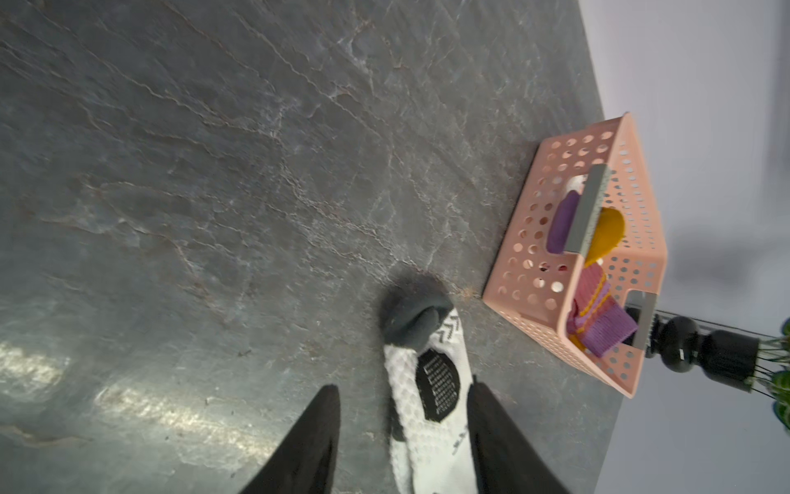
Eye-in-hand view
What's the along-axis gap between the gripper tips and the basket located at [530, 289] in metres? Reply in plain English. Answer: That'd be 0.141 m.
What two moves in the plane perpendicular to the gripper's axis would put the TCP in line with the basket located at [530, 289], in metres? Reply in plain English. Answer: Go 0.118 m to the right and 0.057 m down.
